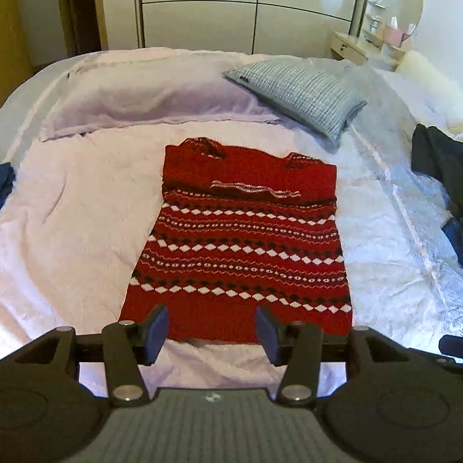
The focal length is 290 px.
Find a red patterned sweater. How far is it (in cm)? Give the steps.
Pixel: (241, 249)
Edges: (150, 232), (344, 265)
Size in the image = sqrt((344 - 150)^2 + (265 - 232)^2) = 197 px
Actual size: about 38.9 cm
Depth = focal length * actual size / size in the image = 290 * 38.9 / 197 = 57.3 cm
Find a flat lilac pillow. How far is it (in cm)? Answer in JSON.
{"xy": [141, 107], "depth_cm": 79.4}
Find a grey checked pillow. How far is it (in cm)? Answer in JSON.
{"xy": [299, 95], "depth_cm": 75.6}
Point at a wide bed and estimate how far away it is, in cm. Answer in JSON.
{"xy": [37, 241], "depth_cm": 53.6}
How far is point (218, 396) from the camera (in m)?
0.06
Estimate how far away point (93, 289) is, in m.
0.48
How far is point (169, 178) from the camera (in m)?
0.65
